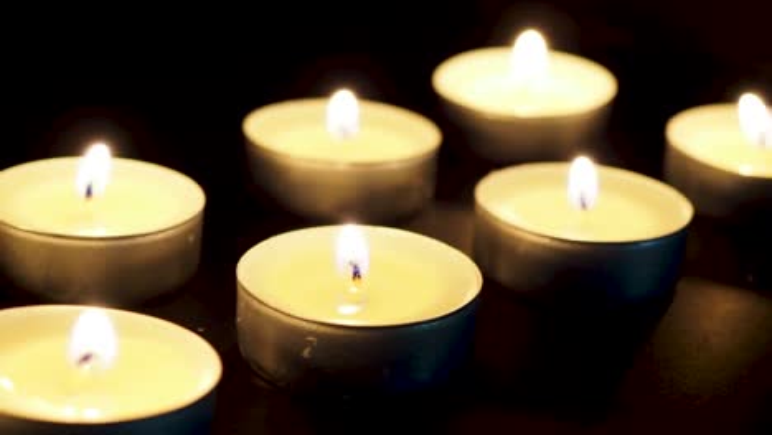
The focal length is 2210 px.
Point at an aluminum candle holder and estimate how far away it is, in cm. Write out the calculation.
Pixel: (355, 335)
Opposite edges: (238, 313), (474, 313)
Size in pixels = 474 - 238 = 236 px
Actual size: about 3.6 cm
Depth = focal length * actual size / size in pixels = 2210 * 3.6 / 236 = 33.7 cm
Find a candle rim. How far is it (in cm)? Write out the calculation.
Pixel: (352, 323)
Opposite edges: (236, 271), (480, 287)
Size in pixels = sqrt((480 - 236)^2 + (287 - 271)^2) = 245 px
Actual size: about 3.9 cm
Depth = focal length * actual size / size in pixels = 2210 * 3.9 / 245 = 35.2 cm
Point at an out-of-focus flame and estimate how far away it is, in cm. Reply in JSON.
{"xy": [94, 172], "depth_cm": 37.8}
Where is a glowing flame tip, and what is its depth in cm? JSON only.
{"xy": [583, 183], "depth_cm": 39.7}
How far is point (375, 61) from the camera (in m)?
0.495
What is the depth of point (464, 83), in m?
0.470
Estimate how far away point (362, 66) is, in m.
0.493
